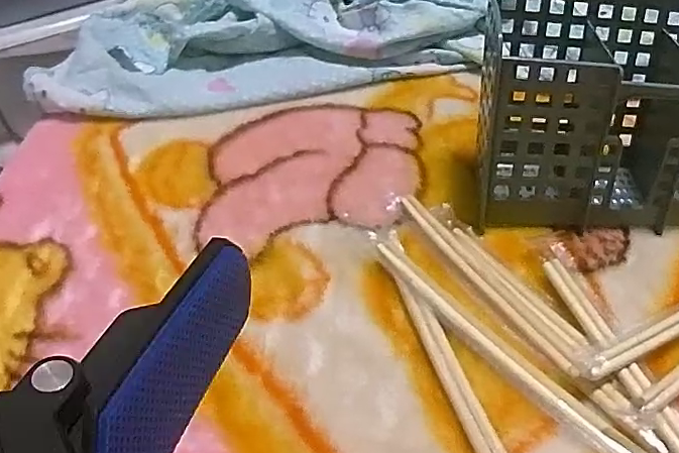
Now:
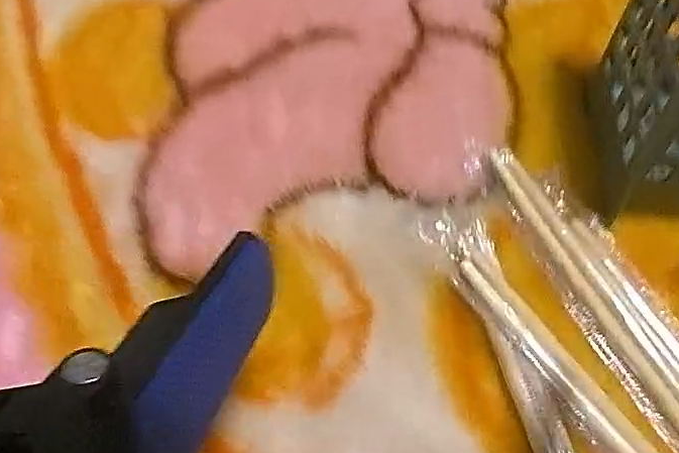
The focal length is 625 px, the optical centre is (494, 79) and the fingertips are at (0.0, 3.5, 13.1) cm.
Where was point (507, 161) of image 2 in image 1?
[411, 202]
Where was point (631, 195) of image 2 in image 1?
[487, 209]
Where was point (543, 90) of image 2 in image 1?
[442, 169]
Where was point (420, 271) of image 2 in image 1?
[358, 257]
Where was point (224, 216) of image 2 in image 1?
[245, 238]
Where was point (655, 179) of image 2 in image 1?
[500, 197]
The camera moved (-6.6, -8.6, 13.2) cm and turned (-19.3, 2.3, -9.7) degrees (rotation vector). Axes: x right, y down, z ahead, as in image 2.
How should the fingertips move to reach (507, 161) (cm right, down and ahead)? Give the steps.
Same point in image 1: (411, 202)
Lens distortion: small
Without the rotation = (411, 202) rotated by (19.3, -2.3, 9.7) degrees = (384, -28)
Parallax in y = -28 - 161 = -189 px
Pixels from centre = -28 - 79 = -107 px
Depth = (focal length * move down - pixels from centre * move ahead) / parallax = (625 * (-8.6) - (-107) * 13.2) / (-189) = (-5375 - (-1412.4)) / (-189) = -3962.6 / (-189) = 21.0 cm
Right of the camera = (x - centre x) * depth / focal length = (507 - 494) * 21.0 / 625 = 0.4 cm
Down from the camera = (y - centre y) * depth / focal length = (161 - 79) * 21.0 / 625 = 2.8 cm
From the fingertips = (right, down, depth) - fingertips = (0.4, 2.8, 21.0) - (0.0, 3.5, 13.1) = (0.4, -0.7, 7.9) cm
Between the fingers? no
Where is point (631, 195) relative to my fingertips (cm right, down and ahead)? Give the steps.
Same point in image 1: (487, 209)
Lens distortion: small
Without the rotation = (487, 209) rotated by (19.3, -2.3, 9.7) degrees = (458, -8)
Parallax in y = -8 - 195 = -203 px
Pixels from centre = -8 - 79 = -87 px
Depth = (focal length * move down - pixels from centre * move ahead) / parallax = (625 * (-8.6) - (-87) * 13.2) / (-203) = (-5375 - (-1148.4)) / (-203) = -4226.6 / (-203) = 20.8 cm
Right of the camera: about 4.7 cm
Down from the camera: about 4.0 cm
From the fingertips = (right, down, depth) - fingertips = (4.7, 4.0, 20.8) - (0.0, 3.5, 13.1) = (4.7, 0.5, 7.7) cm
Between the fingers? no
